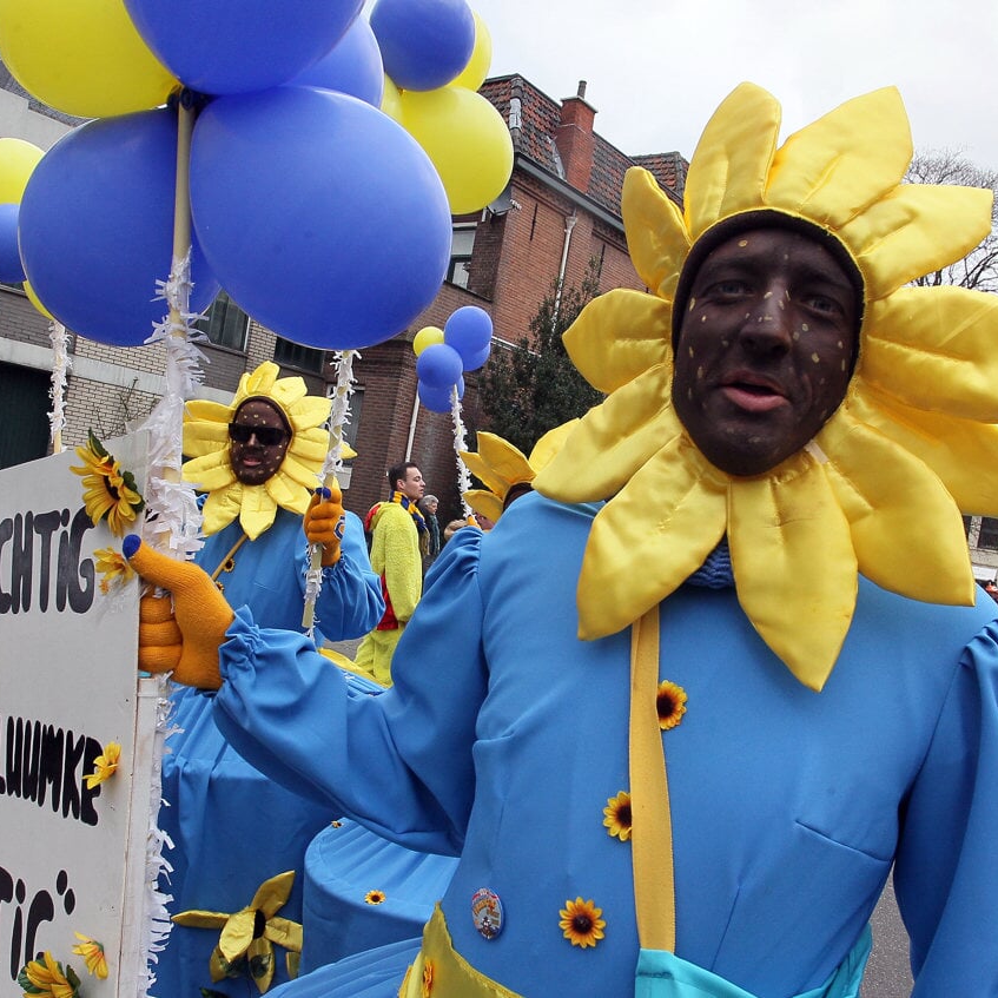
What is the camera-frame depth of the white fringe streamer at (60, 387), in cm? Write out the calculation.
Edge pixels: (60, 324), (57, 454)
Real size across the view ≈ 37.8 cm
Apparent size = √((60 − 57)² + (454 − 324)²) = 130 px
Focal length ≈ 1070 px
Depth = focal length × real size ÷ apparent size = 1070 × 37.8 ÷ 130 = 311.1 cm
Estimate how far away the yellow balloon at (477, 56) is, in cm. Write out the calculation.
Edge pixels: (480, 15), (455, 86)
Real size across the view ≈ 24.0 cm
Apparent size = √((480 − 455)² + (86 − 15)²) = 75 px
Depth = focal length × real size ÷ apparent size = 1070 × 24.0 ÷ 75 = 342.4 cm
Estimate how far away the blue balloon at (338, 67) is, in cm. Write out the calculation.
Edge pixels: (290, 82), (384, 82)
Real size across the view ≈ 16.9 cm
Apparent size = 384 − 290 = 94 px
Depth = focal length × real size ÷ apparent size = 1070 × 16.9 ÷ 94 = 192.4 cm
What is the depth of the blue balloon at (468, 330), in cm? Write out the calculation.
Edge pixels: (443, 329), (493, 329)
Real size across the view ≈ 25.5 cm
Apparent size = 493 − 443 = 50 px
Depth = focal length × real size ÷ apparent size = 1070 × 25.5 ÷ 50 = 545.7 cm
